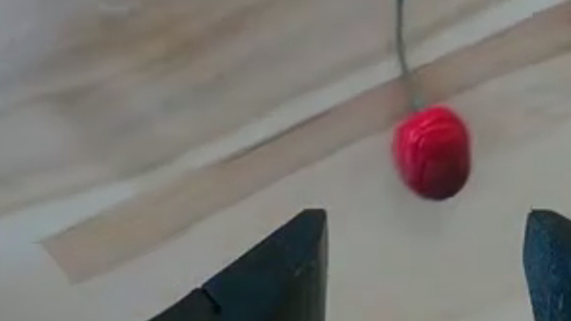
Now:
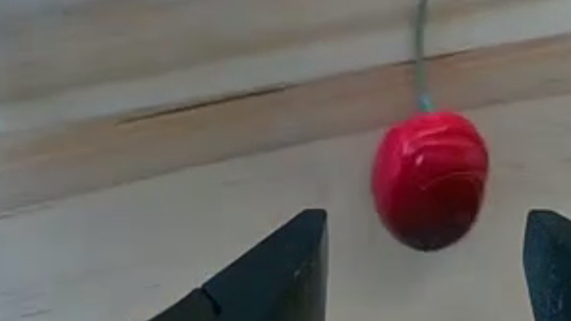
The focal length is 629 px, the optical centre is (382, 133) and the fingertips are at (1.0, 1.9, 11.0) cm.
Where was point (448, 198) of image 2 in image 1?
[448, 162]
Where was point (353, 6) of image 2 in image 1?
[354, 52]
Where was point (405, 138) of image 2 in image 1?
[409, 130]
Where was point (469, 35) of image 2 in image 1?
[438, 48]
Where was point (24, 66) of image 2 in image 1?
[150, 146]
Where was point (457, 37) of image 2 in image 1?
[430, 51]
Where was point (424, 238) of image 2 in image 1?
[436, 193]
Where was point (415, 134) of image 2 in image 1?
[415, 127]
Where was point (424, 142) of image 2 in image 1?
[422, 131]
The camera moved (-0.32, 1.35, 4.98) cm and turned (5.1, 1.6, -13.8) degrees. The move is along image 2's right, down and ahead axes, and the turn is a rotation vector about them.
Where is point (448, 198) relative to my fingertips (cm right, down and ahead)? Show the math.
Match in image 1: (448, 162)
Lens distortion: small
Corrected for the turn = (448, 162) rotated by (-5.1, -1.6, 13.8) degrees = (415, 231)
Parallax in x = 415 − 448 = -33 px
Pixels from centre = 415 − 382 = 33 px
Depth = (focal length × move right − pixels from centre × move ahead) ÷ parallax = (629 × (-0.32) − 33 × 4.98) ÷ (-33) = (-201.28 − 164.34) ÷ (-33) = -365.62 ÷ (-33) = 11.1 cm
Right of the camera = (x − centre x) × depth ÷ focal length = (448 − 382) × 11.1 ÷ 629 = 1.2 cm
Down from the camera = (y − centre y) × depth ÷ focal length = (198 − 133) × 11.1 ÷ 629 = 1.1 cm
From the fingertips = (right, down, depth) − fingertips = (1.2, 1.1, 11.1) − (1.0, 1.9, 11.0) = (0.2, -0.8, 0.1) cm
Is that point where the fingertips would close? yes
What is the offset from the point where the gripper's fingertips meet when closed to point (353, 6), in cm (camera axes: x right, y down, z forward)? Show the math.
Match in image 1: (354, 52)
Lens distortion: small
Corrected for the turn = (354, 52) rotated by (-5.1, -1.6, 13.8) degrees = (350, 101)
Parallax in y = 101 − 6 = 95 px
Pixels from centre = 101 − 133 = -32 px
Depth = (focal length × move down − pixels from centre × move ahead) ÷ parallax = (629 × 1.35 − (-32) × 4.98) ÷ 95 = (849.15 − (-159.36)) ÷ 95 = 1008.51 ÷ 95 = 10.6 cm
Right of the camera = (x − centre x) × depth ÷ focal length = (353 − 382) × 10.6 ÷ 629 = -0.5 cm
Down from the camera = (y − centre y) × depth ÷ focal length = (6 − 133) × 10.6 ÷ 629 = -2.1 cm
From the fingertips = (right, down, depth) − fingertips = (-0.5, -2.1, 10.6) − (1.0, 1.9, 11.0) = (-1.5, -4.0, -0.4) cm
Is that point where the fingertips would close? no
